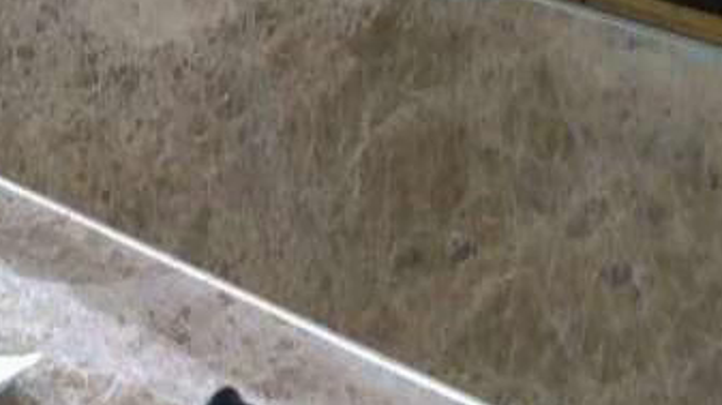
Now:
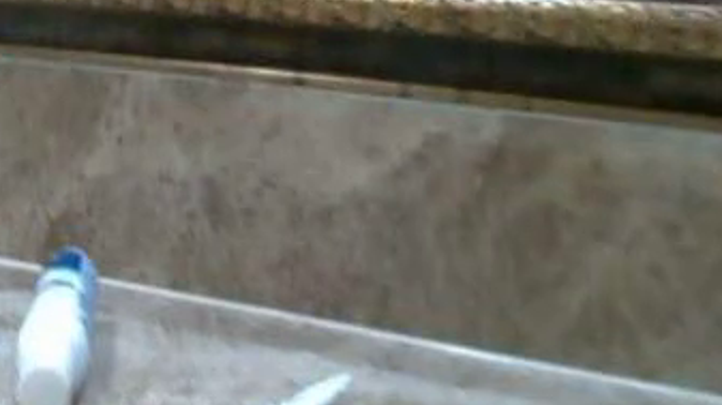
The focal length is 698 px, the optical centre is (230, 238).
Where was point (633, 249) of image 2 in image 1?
[581, 231]
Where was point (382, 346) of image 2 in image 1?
[186, 292]
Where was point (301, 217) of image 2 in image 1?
[94, 73]
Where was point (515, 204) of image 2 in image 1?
[403, 117]
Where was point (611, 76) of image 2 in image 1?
out of view
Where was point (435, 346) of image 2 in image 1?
[267, 308]
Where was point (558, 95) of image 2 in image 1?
out of view
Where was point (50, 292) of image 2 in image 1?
out of view
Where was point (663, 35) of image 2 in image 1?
out of view
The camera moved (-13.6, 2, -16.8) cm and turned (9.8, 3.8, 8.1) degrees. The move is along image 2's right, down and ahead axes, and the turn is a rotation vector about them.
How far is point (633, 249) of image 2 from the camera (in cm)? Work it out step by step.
Same point in image 1: (581, 231)
Lens distortion: small
Corrected for the turn = (581, 231) rotated by (-9.8, -3.8, -8.1) degrees = (531, 304)
Shift in x = 531 - 633 = -102 px
Pixels from centre = 531 - 230 = 301 px
Depth = (focal length × move right - pixels from centre × move ahead) / shift = (698 × (-13.6) - 301 × (-16.8)) / (-102) = (-9492.8 - (-5056.8)) / (-102) = -4436 / (-102) = 43.5 cm
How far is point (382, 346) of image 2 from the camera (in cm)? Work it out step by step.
Same point in image 1: (186, 292)
Lens distortion: small, but non-square pixels can throw off triangulation
Estimated depth ≈ 46.7 cm
